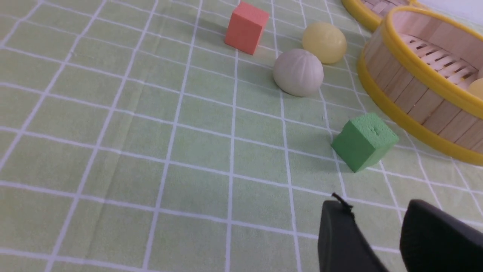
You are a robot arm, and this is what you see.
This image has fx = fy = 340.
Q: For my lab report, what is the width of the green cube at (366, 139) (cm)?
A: 4.8 centimeters
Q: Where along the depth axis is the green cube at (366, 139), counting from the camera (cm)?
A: 27.9 centimeters
